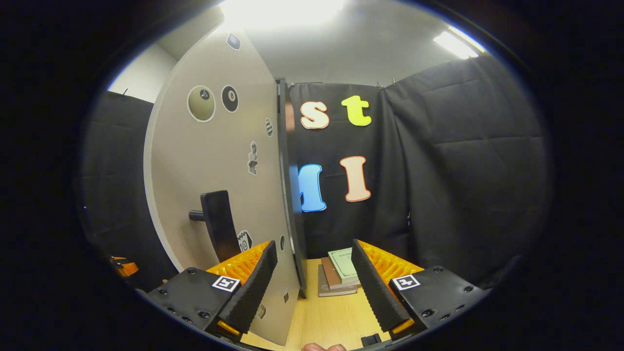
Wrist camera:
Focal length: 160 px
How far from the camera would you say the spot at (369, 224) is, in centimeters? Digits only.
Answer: 87.4
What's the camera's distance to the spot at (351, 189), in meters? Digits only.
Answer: 0.871
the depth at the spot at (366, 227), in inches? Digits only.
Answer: 34.3
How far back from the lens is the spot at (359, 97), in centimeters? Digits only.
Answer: 91.8
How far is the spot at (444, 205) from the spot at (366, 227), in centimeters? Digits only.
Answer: 49.1
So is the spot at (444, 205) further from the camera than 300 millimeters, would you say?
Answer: yep
